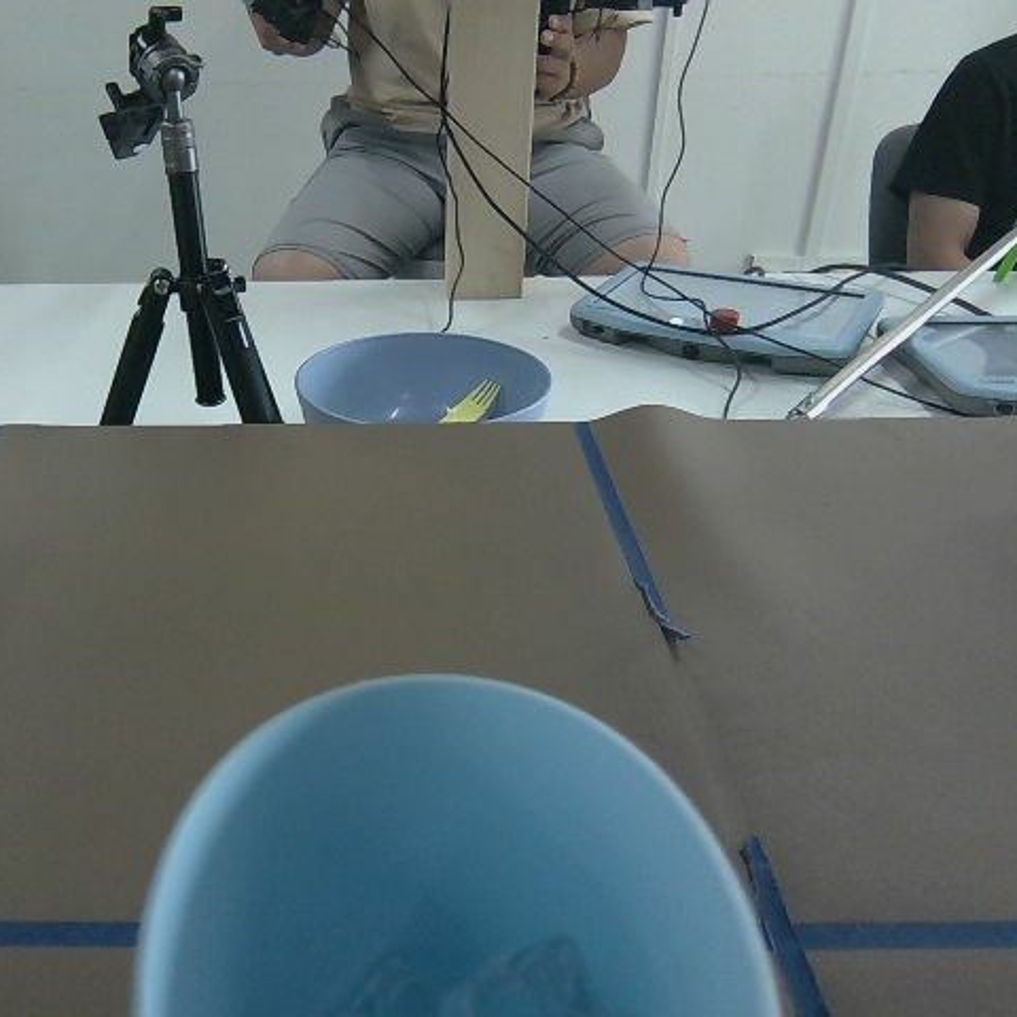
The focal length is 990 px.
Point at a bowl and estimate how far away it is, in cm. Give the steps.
Position in the image: (403, 376)
Edges: (295, 378), (549, 378)
Apparent span = 549 - 295 = 254 px
Physical span ~ 19.4 cm
Depth = focal length * physical span / apparent span = 990 * 19.4 / 254 = 75.6 cm
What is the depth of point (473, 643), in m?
0.456
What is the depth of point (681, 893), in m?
0.170
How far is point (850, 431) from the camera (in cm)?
63.9
